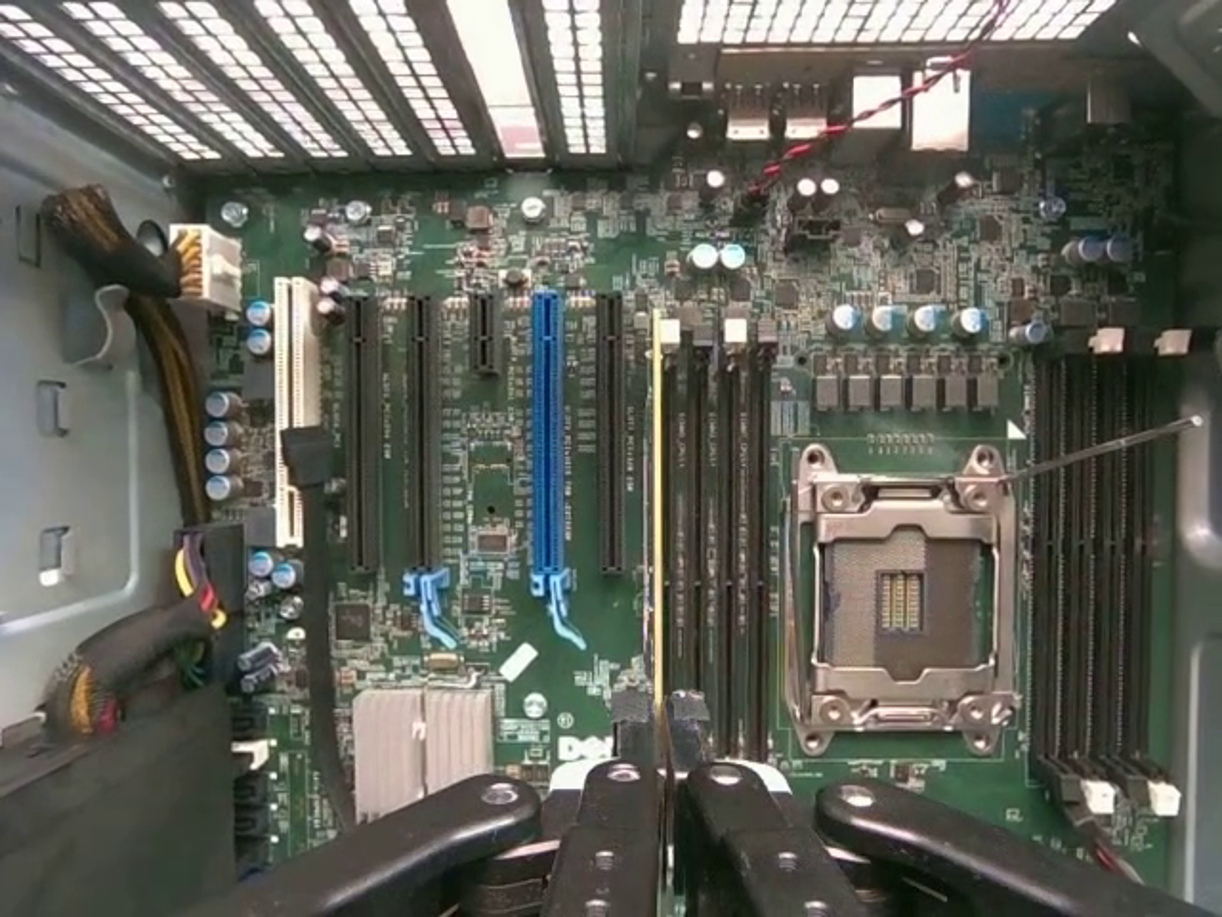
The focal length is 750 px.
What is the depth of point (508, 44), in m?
0.17
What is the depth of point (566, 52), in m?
0.17
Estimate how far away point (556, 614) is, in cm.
23.6
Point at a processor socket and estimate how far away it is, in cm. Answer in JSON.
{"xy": [909, 583], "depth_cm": 24.6}
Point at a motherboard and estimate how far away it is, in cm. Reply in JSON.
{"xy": [680, 425], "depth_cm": 24.8}
